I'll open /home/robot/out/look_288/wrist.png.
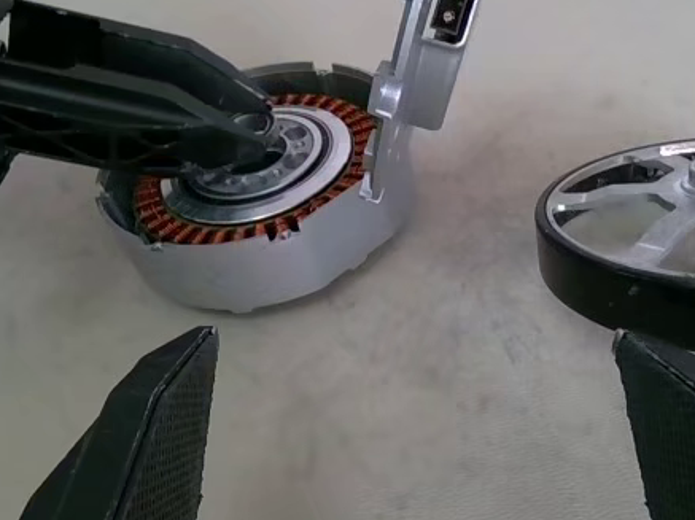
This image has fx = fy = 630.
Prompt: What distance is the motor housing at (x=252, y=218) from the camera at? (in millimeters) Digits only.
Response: 156

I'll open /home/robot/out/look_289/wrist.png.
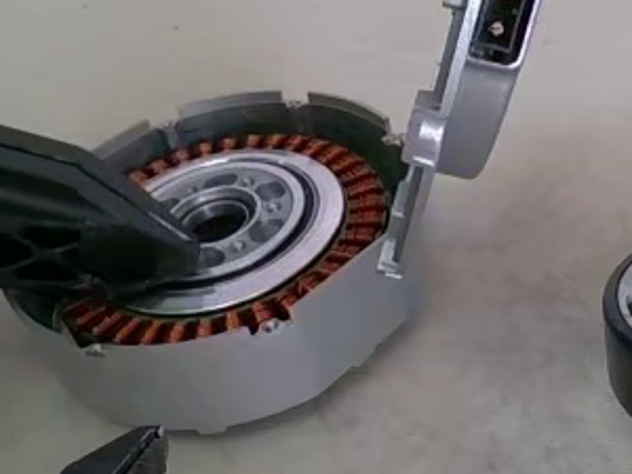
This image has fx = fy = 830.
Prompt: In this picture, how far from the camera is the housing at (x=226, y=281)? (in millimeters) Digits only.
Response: 159

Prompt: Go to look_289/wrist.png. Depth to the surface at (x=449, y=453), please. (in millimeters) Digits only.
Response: 149

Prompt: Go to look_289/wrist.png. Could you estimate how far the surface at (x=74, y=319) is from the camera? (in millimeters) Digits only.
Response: 160

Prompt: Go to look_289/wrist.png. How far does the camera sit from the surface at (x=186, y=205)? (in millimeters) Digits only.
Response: 183

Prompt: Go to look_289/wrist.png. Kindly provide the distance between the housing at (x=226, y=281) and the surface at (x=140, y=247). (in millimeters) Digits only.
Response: 17

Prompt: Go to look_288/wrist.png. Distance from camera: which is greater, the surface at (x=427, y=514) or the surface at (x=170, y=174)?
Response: surface at (x=170, y=174)

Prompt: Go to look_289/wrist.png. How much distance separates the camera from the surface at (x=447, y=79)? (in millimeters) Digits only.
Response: 111

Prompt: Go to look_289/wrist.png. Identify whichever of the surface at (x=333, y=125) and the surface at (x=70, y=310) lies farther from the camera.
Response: surface at (x=333, y=125)

